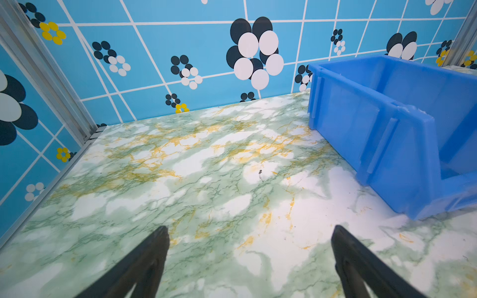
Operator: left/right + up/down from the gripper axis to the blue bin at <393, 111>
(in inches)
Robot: right 5.8 in / up 1.4 in
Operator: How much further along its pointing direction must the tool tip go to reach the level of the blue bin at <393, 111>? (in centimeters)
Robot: 9.7 cm
